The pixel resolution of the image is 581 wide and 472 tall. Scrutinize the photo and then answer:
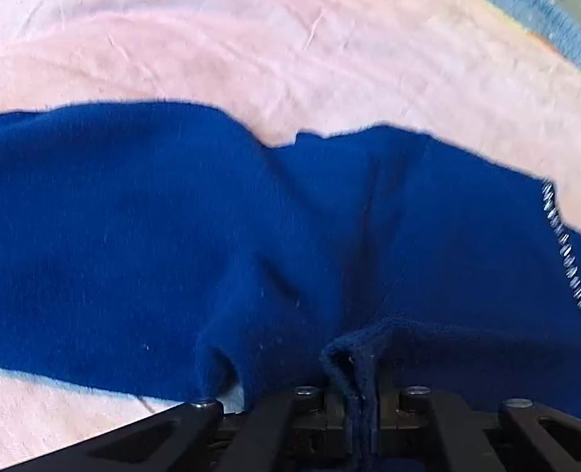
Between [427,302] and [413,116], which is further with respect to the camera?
[413,116]

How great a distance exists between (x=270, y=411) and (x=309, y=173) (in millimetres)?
128

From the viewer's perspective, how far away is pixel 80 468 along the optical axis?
0.065m

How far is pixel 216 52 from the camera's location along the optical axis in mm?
246

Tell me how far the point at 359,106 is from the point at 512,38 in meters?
0.304

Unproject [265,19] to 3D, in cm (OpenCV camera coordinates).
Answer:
(-2.0, -13.8, 27.7)

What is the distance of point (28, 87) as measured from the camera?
0.626 ft

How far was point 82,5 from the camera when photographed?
244 millimetres

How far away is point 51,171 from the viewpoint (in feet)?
0.523

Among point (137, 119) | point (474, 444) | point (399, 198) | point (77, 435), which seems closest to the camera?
point (474, 444)

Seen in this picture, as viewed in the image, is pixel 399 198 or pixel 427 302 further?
pixel 399 198

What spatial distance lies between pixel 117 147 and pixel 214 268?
65mm

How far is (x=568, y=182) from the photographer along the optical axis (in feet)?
0.965

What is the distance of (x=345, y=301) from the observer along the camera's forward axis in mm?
163

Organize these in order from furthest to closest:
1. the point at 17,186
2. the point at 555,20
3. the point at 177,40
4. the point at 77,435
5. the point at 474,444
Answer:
the point at 555,20, the point at 177,40, the point at 17,186, the point at 77,435, the point at 474,444

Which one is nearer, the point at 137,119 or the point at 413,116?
the point at 137,119

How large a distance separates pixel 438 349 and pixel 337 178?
0.280ft

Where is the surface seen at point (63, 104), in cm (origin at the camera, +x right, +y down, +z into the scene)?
(-10.7, -6.0, 19.2)

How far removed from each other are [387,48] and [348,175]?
153 millimetres

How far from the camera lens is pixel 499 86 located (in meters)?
0.337

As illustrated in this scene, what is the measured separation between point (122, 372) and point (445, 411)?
99 mm

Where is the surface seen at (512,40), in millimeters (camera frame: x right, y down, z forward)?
(233, -217, 432)

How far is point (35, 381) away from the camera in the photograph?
128mm
